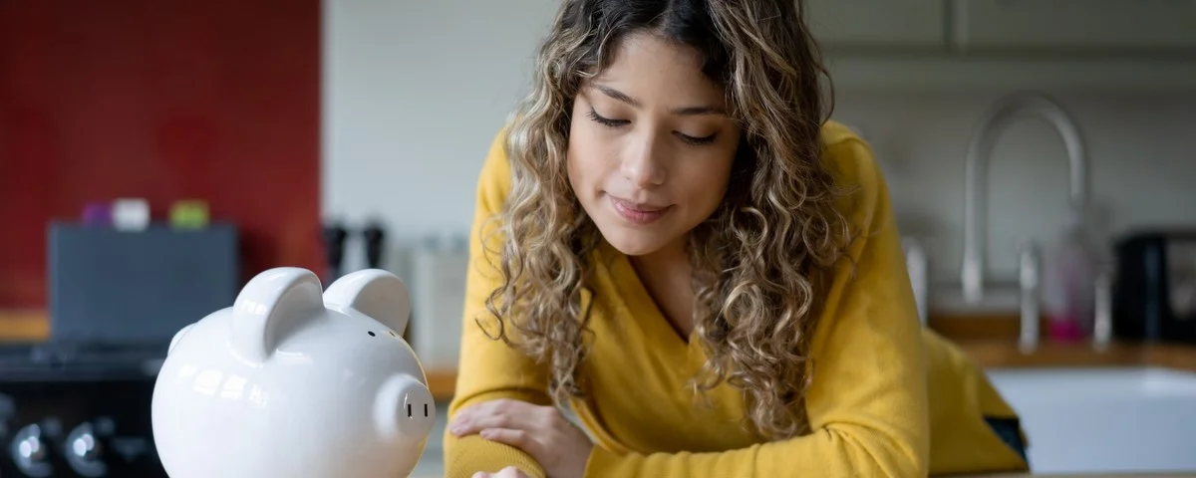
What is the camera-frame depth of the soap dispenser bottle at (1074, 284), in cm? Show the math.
Edge pixels: (1072, 213), (1072, 340)
Physical size across the view ≈ 32.1 cm
Apparent size = 340 - 213 = 127 px
Focal length ≈ 1100 px
Depth = focal length × physical size / apparent size = 1100 × 32.1 / 127 = 278.0 cm
